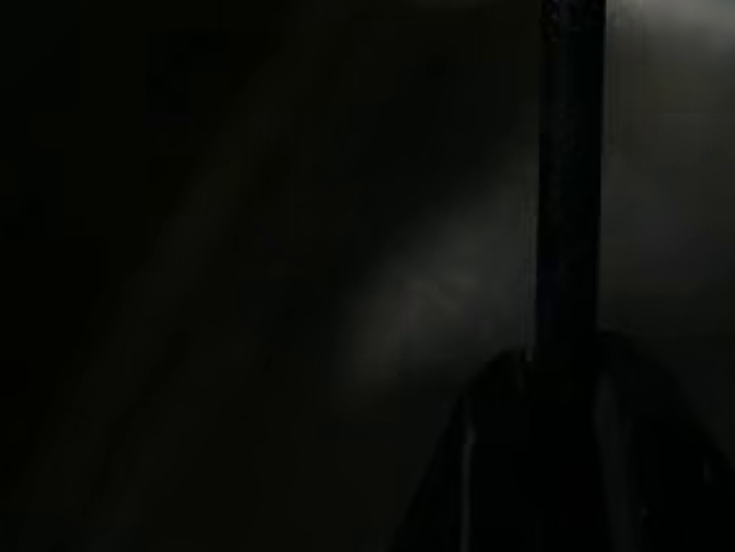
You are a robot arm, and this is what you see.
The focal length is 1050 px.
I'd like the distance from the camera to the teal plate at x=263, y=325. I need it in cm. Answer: I can't answer that: there isn't a teal plate in the photo.
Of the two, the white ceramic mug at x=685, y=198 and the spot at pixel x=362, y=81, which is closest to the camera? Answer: No white ceramic mug in view, so I can't say.
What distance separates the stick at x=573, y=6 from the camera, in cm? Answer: 9.2 cm
